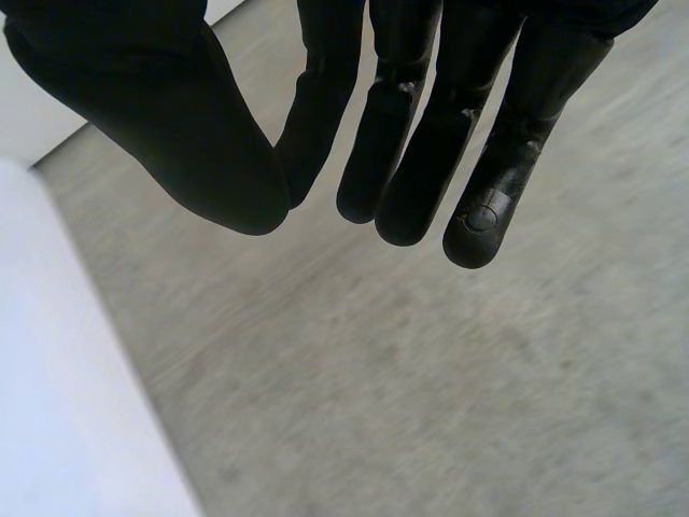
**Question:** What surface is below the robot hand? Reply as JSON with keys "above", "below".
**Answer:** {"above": "robot hand", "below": "concrete-looking floor"}

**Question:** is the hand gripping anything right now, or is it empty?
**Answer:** looks empty

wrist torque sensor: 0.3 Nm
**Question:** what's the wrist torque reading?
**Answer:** The wrist torque sensor reads 0.3 Nm.

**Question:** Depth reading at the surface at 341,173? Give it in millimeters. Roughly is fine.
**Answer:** 769

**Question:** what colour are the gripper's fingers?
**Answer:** black

